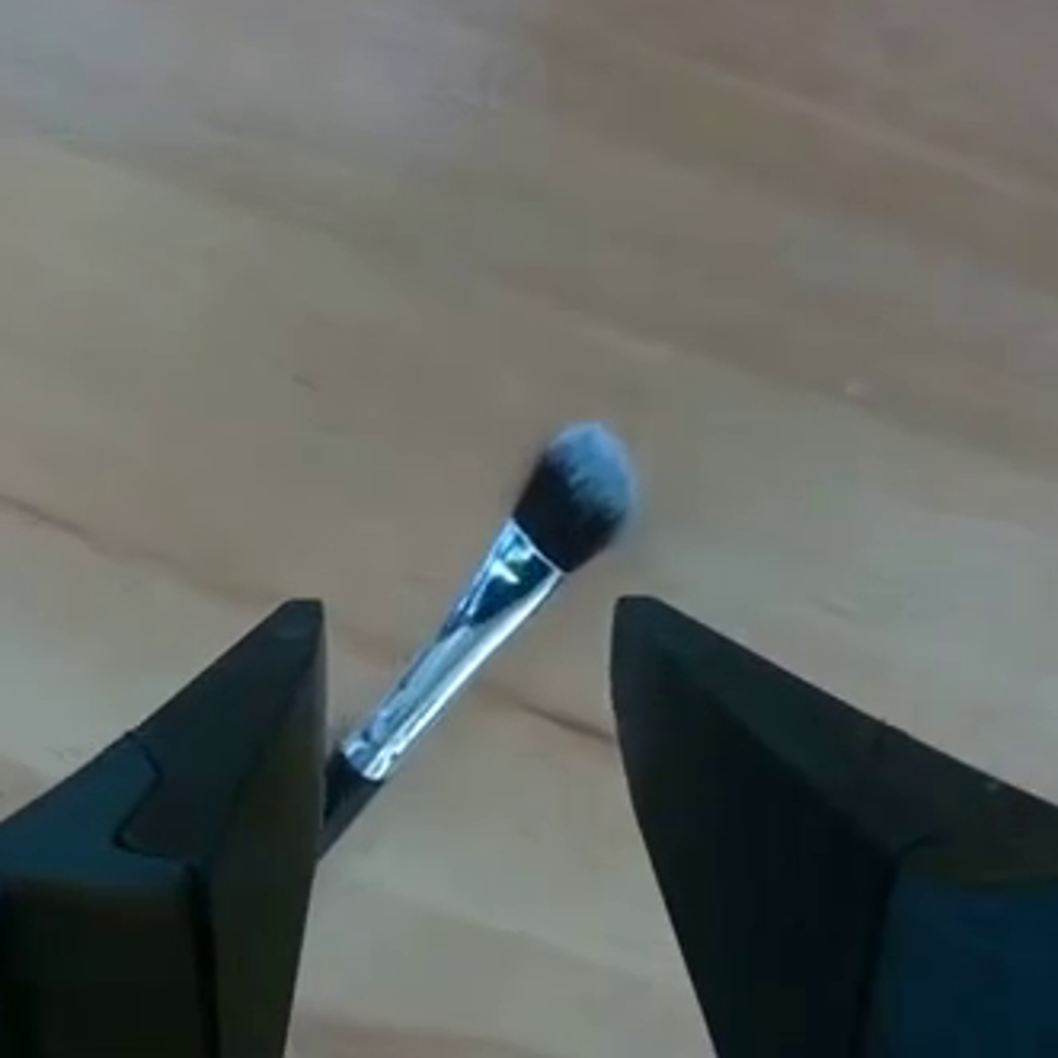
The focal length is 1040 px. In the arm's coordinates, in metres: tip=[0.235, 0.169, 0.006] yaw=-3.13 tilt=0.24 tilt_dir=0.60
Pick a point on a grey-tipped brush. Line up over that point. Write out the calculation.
Grey-tipped brush: at (500, 599)
Spot straight below the gripper: (507, 564)
Error right in the image ≈ -0.001 m
Error up in the image ≈ -0.005 m
Image right, in the arm's axes = (cos(yaw), sin(yaw)) = (cos(-3.13), sin(-3.13)) = (-1.000, -0.012)
Image up, in the arm's axes = (-sin(yaw), cos(yaw)) = (0.012, -1.000)
Move = error right · image right + error up · image up = -0.001 · (-1.000, -0.012) + (-0.005) · (0.012, -1.000) = (0.001, 0.005) m
Goal = tip + move = (0.235, 0.169) + (0.001, 0.005) = (0.236, 0.174) m
Distance to move = √(0.001² + 0.005²) = 0.005 m
Already lined up (within 0.02 m)? 0.005 < 0.02, so yes
